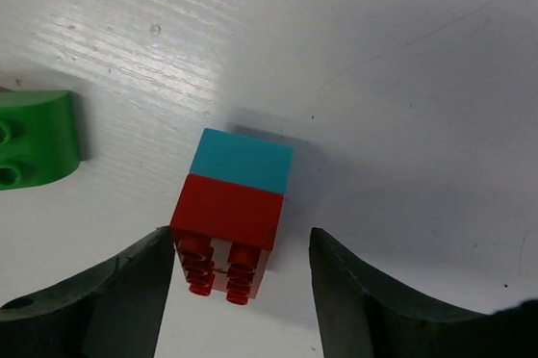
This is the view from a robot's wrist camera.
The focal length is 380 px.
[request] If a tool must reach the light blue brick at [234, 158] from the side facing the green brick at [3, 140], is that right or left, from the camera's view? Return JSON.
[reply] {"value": "left"}
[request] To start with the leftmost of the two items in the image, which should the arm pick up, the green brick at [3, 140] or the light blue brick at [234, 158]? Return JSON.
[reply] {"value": "the green brick"}
